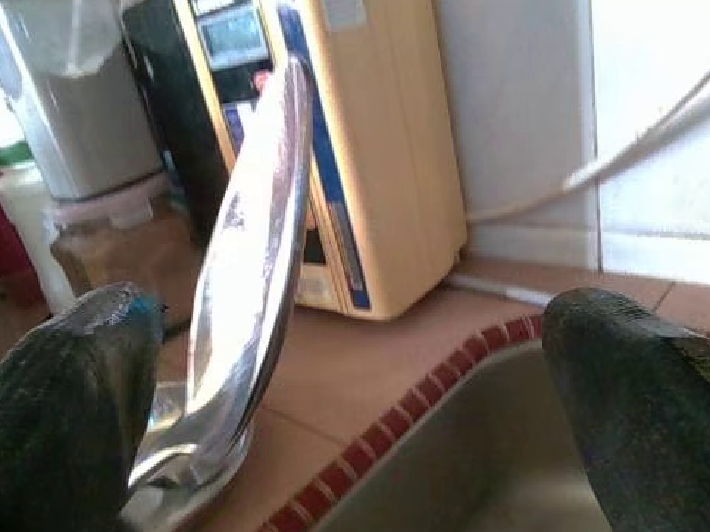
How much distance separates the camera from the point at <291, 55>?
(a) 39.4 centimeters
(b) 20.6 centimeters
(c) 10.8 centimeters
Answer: a
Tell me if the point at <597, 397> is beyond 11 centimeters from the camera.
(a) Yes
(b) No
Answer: b
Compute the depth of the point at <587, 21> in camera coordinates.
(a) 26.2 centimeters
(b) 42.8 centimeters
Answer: b
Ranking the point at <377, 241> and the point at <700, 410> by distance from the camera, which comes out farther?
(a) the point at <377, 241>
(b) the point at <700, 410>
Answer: a
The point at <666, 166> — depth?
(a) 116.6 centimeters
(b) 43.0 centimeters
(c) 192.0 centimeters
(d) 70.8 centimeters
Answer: b
